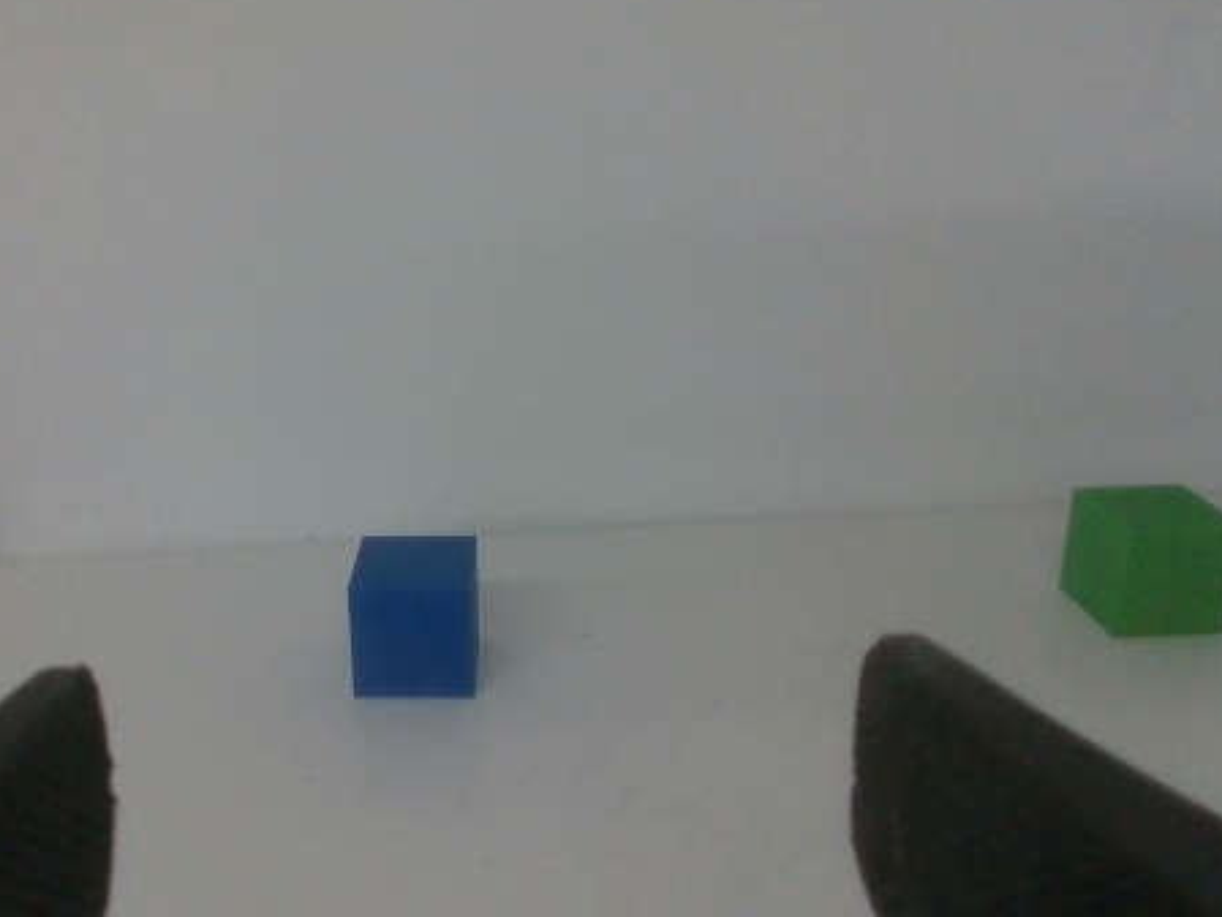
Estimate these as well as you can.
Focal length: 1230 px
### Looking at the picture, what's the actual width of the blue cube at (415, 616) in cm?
5.2

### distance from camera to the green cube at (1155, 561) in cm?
52.8

